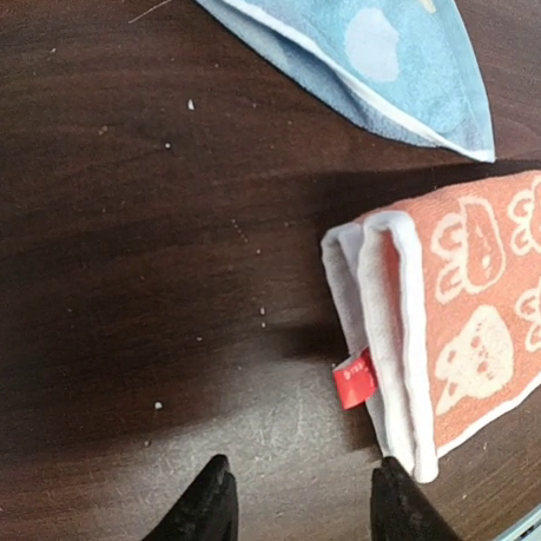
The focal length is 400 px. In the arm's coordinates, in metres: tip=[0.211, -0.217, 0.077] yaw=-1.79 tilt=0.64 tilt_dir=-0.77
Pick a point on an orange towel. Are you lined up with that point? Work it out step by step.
Orange towel: at (474, 287)
Going straight down, the gripper lands at: (243, 413)
Offset right in the picture ≈ 0.108 m
Offset up in the picture ≈ 0.055 m
Picture right, in the arm's axes = (cos(yaw), sin(yaw)) = (cos(-1.79), sin(-1.79)) = (-0.217, -0.976)
Picture up, in the arm's axes = (-sin(yaw), cos(yaw)) = (0.976, -0.217)
Move = offset right × picture right + offset up × picture up = 0.108 × (-0.217, -0.976) + 0.055 × (0.976, -0.217) = (0.030, -0.117) m
New position = tip + move = (0.211, -0.217) + (0.030, -0.117) = (0.241, -0.334) m
Distance to move = √(0.030² + (-0.117)²) = 0.121 m
Lined up (within 0.02 m)? 0.121 ≥ 0.02, so no
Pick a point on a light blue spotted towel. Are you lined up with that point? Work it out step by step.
Light blue spotted towel: at (377, 45)
Going straight down, the gripper lands at: (243, 413)
Offset right in the picture ≈ 0.061 m
Offset up in the picture ≈ 0.178 m
Picture right, in the arm's axes = (cos(yaw), sin(yaw)) = (cos(-1.79), sin(-1.79)) = (-0.217, -0.976)
Picture up, in the arm's axes = (-sin(yaw), cos(yaw)) = (0.976, -0.217)
Move = offset right × picture right + offset up × picture up = 0.061 × (-0.217, -0.976) + 0.178 × (0.976, -0.217) = (0.160, -0.098) m
New position = tip + move = (0.211, -0.217) + (0.160, -0.098) = (0.371, -0.315) m
Distance to move = √(0.160² + (-0.098)²) = 0.188 m
Lined up (within 0.02 m)? 0.188 ≥ 0.02, so no
